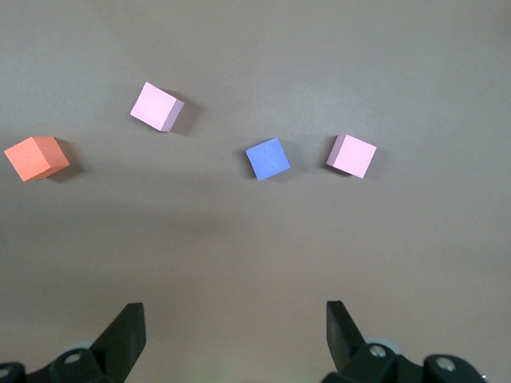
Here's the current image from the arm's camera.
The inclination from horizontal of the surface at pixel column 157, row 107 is 2°.
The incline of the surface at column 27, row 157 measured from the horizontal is 1°.
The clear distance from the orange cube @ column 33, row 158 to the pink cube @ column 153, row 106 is 16.7cm.
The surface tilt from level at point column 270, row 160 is 0°.
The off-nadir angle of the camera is 9°.
